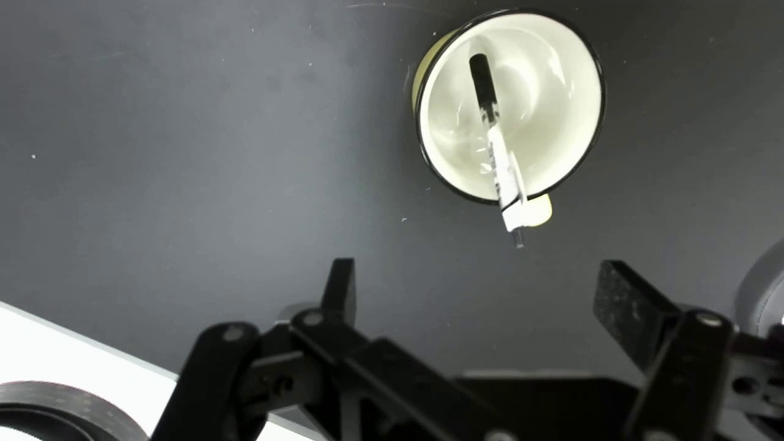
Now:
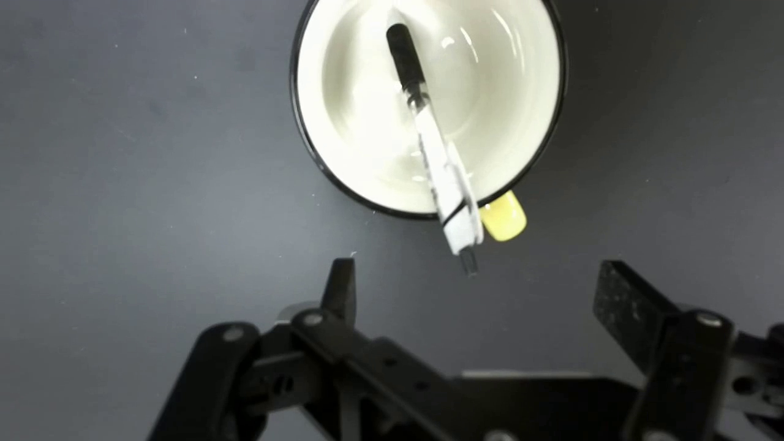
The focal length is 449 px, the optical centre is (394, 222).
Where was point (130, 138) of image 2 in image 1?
[250, 104]
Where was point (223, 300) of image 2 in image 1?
[295, 242]
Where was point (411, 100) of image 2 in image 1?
[485, 117]
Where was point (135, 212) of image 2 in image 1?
[241, 163]
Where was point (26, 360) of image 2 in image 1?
[126, 267]
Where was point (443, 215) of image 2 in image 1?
[503, 204]
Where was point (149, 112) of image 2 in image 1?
[269, 86]
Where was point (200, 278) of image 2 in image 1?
[280, 222]
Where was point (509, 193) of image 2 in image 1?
[544, 194]
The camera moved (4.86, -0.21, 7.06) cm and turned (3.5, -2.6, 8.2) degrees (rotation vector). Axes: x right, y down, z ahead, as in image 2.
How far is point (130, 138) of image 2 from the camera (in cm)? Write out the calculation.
Match in image 1: (250, 104)
Lens distortion: small
Corrected for the turn = (250, 104) rotated by (-3.5, 2.6, -8.2) degrees = (261, 154)
Shift in x = 261 - 130 = 131 px
Pixels from centre = 261 - 394 = -133 px
Depth = (focal length · move right - pixels from centre · move ahead) / shift = (449 · 4.86 - (-133) · 7.06) / 131 = (2182.14 - (-938.98)) / 131 = 3121.12 / 131 = 23.8 cm
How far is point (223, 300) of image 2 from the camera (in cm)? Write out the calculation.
Match in image 1: (295, 242)
Lens distortion: small
Corrected for the turn = (295, 242) rotated by (-3.5, 2.6, -8.2) degrees = (321, 282)
Shift in x = 321 - 223 = 98 px
Pixels from centre = 321 - 394 = -73 px
Depth = (focal length · move right - pixels from centre · move ahead) / shift = (449 · 4.86 - (-73) · 7.06) / 98 = (2182.14 - (-515.38)) / 98 = 2697.52 / 98 = 27.5 cm
